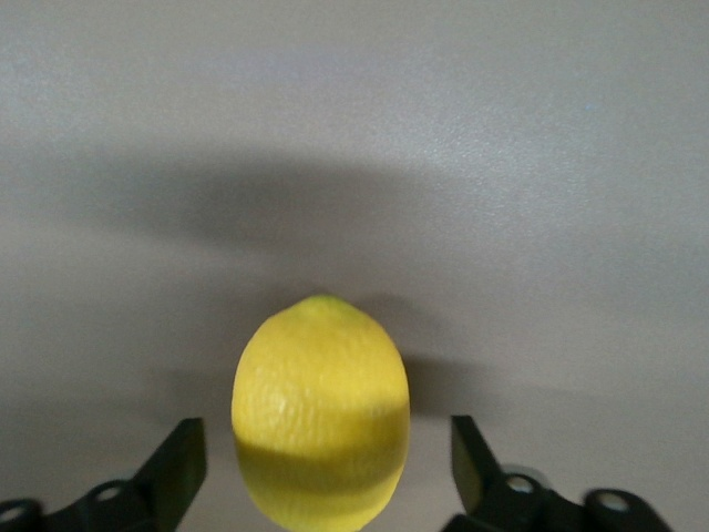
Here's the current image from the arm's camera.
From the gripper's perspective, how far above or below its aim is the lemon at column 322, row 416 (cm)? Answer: Up 2.2 cm.
